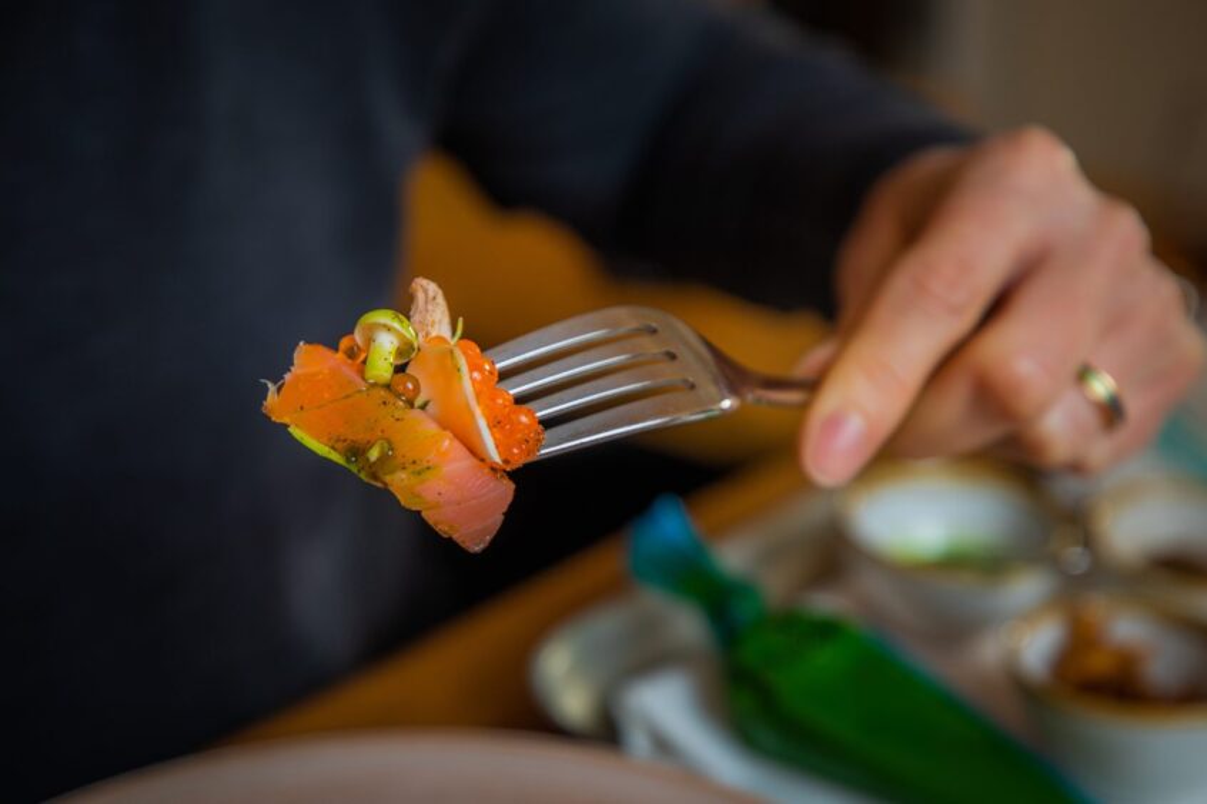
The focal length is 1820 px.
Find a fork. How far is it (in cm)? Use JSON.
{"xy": [629, 378], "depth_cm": 46.5}
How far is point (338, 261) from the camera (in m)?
0.725
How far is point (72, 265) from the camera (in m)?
0.627
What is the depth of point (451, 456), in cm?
42.9
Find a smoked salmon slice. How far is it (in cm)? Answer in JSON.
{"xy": [410, 421], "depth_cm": 42.9}
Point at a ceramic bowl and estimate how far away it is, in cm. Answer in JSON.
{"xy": [949, 543], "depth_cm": 70.5}
